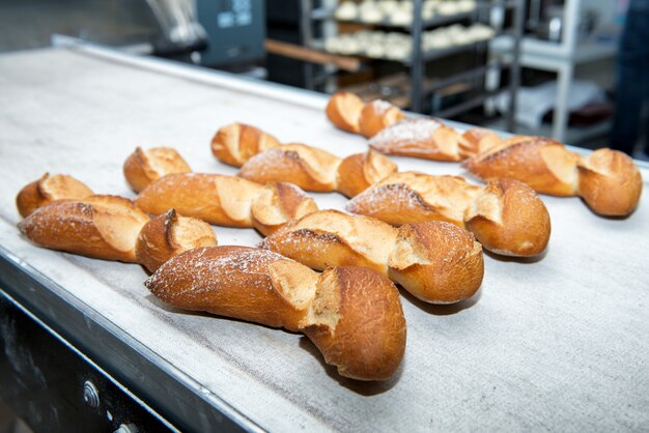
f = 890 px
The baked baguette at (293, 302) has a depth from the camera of 0.806 m.
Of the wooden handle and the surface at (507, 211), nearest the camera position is the surface at (507, 211).
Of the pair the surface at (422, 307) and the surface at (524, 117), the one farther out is the surface at (524, 117).
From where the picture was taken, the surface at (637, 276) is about 0.865 m away.
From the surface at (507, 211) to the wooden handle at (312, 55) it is 1.027 m.
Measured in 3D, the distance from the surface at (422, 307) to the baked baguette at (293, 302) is 0.128 m.
